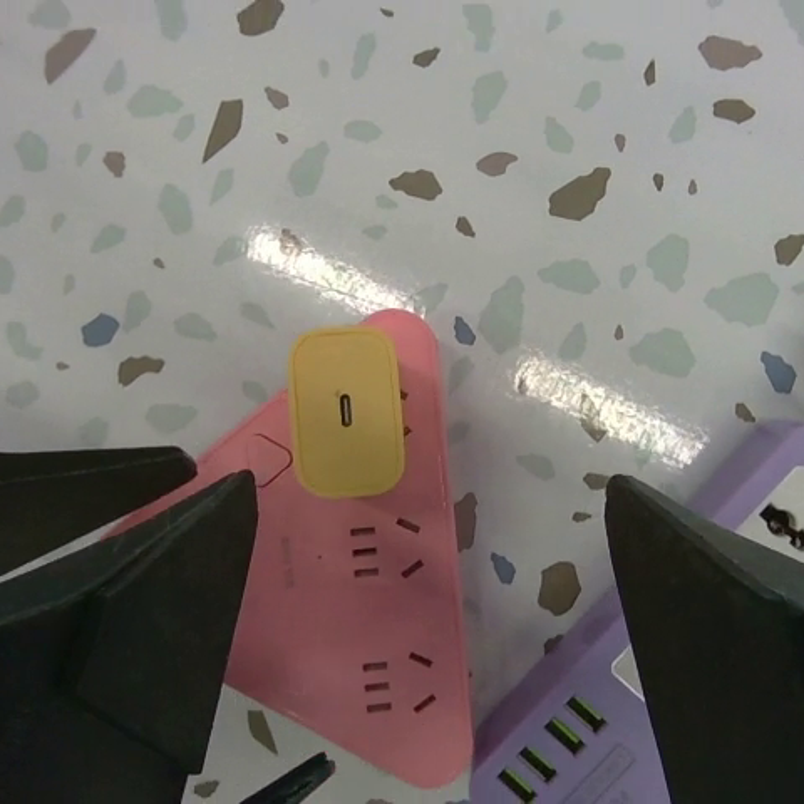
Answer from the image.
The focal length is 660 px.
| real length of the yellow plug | 41 millimetres. |
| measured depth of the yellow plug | 163 millimetres. |
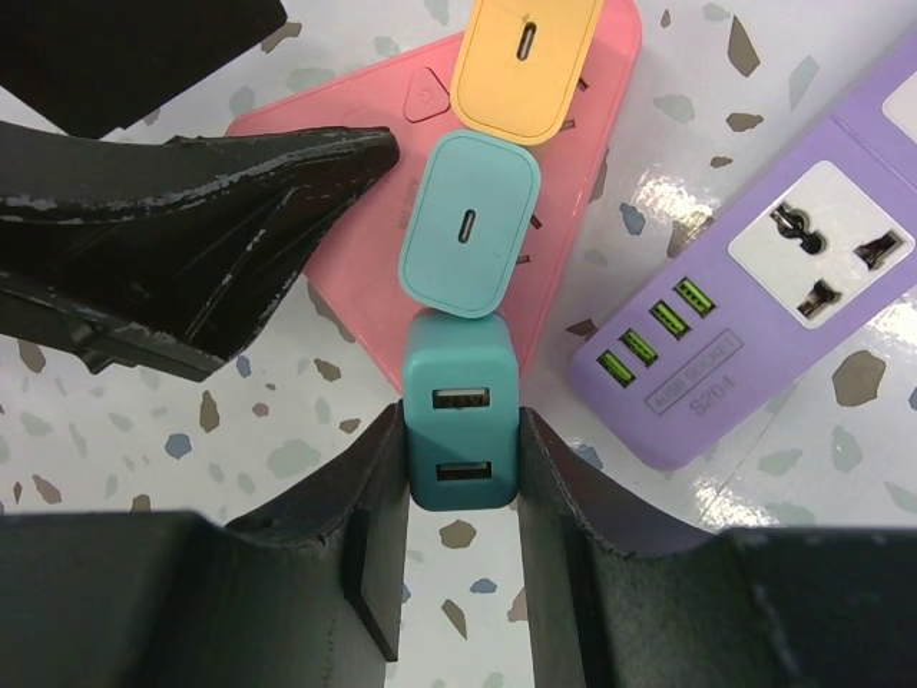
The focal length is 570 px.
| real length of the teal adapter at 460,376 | 44 millimetres. |
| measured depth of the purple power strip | 159 millimetres. |
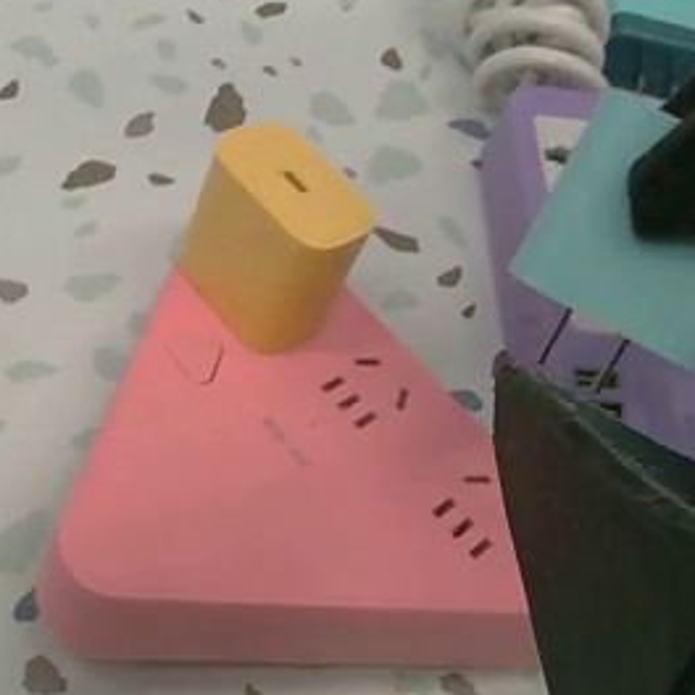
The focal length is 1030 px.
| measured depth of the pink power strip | 236 millimetres. |
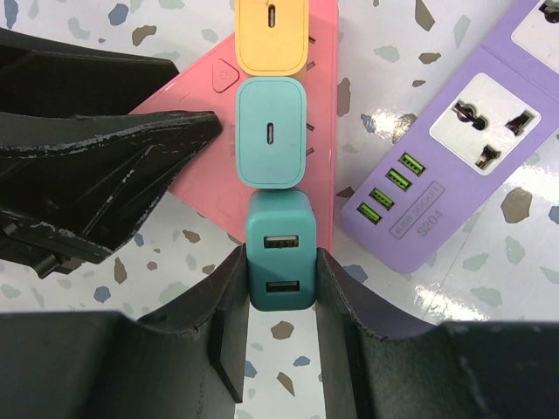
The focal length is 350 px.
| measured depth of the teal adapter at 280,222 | 122 millimetres. |
